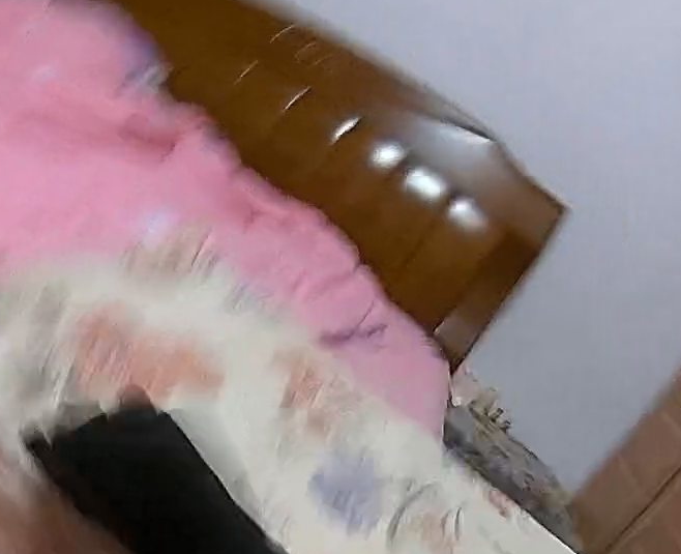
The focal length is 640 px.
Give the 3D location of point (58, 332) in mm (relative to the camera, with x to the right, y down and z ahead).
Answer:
(-173, 30, 366)

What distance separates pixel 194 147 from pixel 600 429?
4.887 ft

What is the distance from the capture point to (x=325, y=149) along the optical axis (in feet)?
6.00

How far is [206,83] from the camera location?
1859 millimetres

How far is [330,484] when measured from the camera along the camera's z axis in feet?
1.47

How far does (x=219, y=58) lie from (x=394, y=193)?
67.3 centimetres

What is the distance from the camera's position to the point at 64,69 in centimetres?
127.1

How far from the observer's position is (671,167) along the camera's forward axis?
181.5cm

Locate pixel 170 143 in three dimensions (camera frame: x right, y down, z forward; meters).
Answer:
(-0.375, -0.317, 1.410)

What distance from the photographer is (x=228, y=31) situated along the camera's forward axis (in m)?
1.90

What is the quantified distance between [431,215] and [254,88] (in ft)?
2.09

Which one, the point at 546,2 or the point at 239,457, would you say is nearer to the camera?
the point at 239,457

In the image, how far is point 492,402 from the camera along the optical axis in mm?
1920

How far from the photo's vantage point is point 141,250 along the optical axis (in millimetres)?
664

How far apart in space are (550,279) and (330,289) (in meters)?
0.91

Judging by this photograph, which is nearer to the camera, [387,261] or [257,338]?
[257,338]

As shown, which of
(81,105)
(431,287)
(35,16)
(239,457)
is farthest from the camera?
(431,287)

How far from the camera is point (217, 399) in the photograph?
1.477 ft

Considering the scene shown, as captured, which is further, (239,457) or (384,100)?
(384,100)

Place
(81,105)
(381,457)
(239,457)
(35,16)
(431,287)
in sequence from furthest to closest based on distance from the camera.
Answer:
(431,287)
(35,16)
(81,105)
(381,457)
(239,457)

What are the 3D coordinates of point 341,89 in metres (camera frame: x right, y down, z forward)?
(0.015, -0.566, 1.865)

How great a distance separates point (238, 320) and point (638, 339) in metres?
1.67

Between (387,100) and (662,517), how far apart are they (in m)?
1.37
